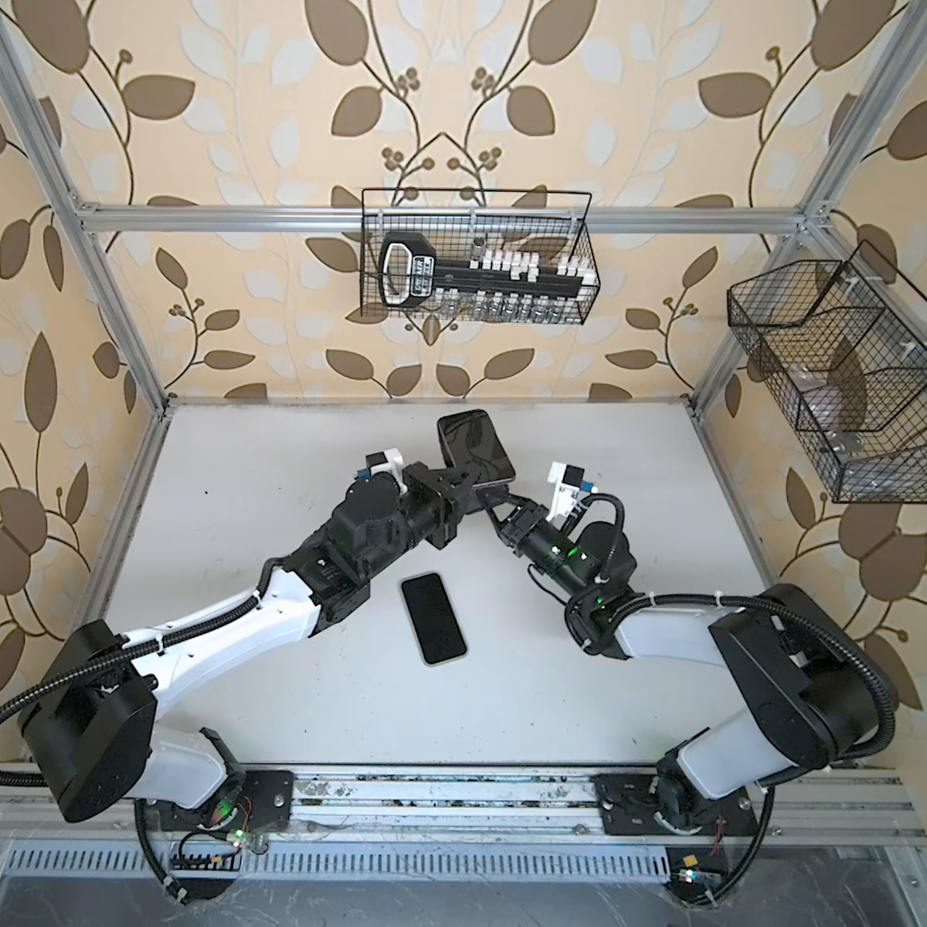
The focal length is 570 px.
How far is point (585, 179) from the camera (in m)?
0.895
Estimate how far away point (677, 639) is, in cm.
58.0
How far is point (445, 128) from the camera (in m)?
0.847
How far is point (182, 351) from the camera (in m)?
1.170
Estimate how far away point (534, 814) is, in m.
0.743
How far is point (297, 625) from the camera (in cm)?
54.9
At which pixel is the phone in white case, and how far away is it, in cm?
(435, 623), 90.1 cm
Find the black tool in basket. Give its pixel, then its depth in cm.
(410, 274), 85.3 cm
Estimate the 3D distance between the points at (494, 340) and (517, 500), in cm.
46.2
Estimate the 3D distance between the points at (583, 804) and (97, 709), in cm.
63.2
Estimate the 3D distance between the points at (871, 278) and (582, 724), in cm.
75.4
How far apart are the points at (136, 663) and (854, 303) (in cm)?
100.5
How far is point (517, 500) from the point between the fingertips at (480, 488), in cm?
6.3
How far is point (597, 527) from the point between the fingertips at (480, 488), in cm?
19.1
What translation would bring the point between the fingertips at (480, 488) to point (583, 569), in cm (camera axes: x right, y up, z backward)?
10.3, -9.0, 14.5
